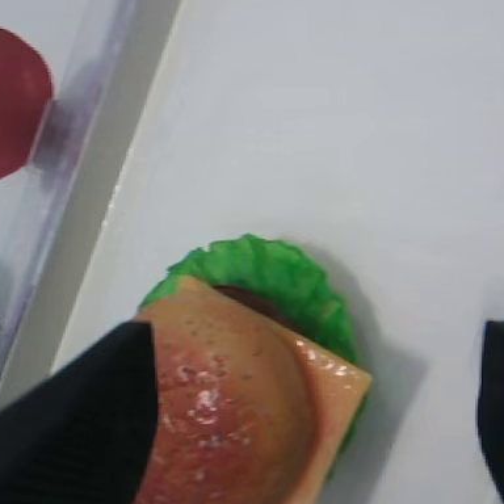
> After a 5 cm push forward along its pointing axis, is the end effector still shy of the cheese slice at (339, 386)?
yep
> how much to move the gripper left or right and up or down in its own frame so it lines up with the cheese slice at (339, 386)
0.9 cm right, 7.1 cm down
